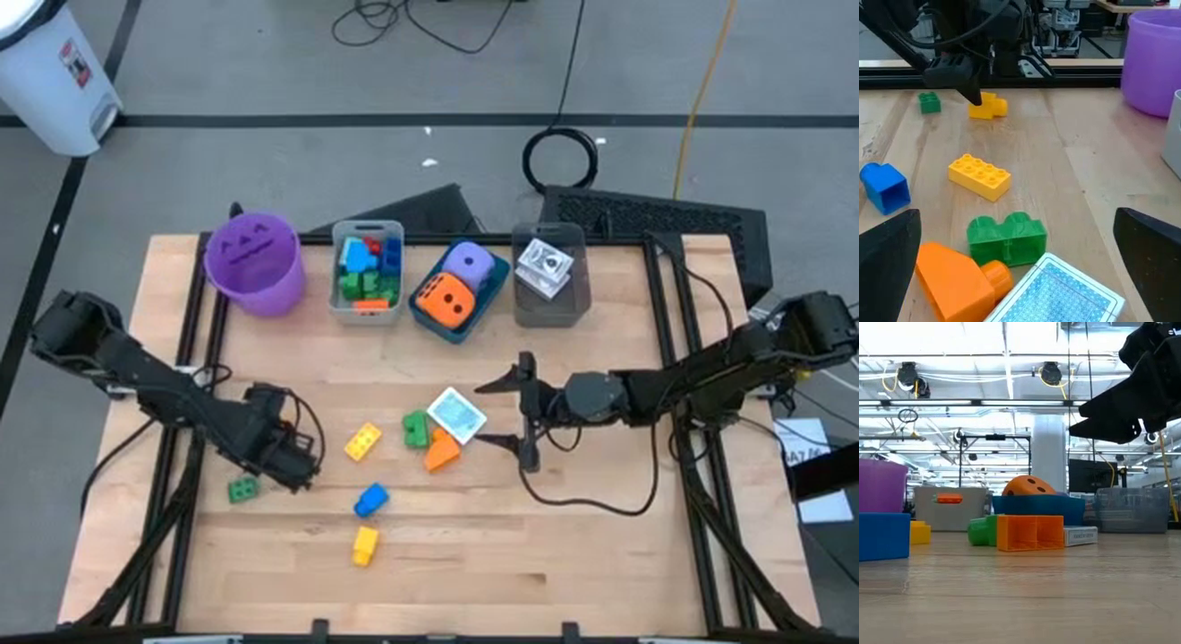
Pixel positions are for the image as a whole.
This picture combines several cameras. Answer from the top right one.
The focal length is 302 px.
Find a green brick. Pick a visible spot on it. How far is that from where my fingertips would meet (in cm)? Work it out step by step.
Where the fingertips would meet: pixel (1016, 219), depth ≈ 10.9 cm
Green brick: pixel (1006, 238), depth ≈ 23.8 cm
Ahead = object depth - fingertip depth = 23.8 - 10.9 = 12.9 cm
Right of the fingertips ≈ 0.4 cm
Down from the fingertips ≈ 3.7 cm
Total distance = √(ahead² + right² + down²) = √(12.9² + 0.4² + 3.7²) = 13.4 cm
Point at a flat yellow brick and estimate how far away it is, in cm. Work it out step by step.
Location: (979, 174)
Edges: (951, 162), (1007, 190)
Size in pixels = √((1007 - 951)² + (190 - 162)²) = 63 px
Physical size ≈ 6.8 cm
Distance = focal length × physical size / size in pixels = 302 × 6.8 / 63 = 32.6 cm
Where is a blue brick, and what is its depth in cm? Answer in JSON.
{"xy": [885, 186], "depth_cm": 28.9}
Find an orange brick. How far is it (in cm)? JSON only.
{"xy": [954, 278], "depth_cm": 20.9}
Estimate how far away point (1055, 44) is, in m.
2.024
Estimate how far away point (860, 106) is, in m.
0.508
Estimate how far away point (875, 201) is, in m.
0.306
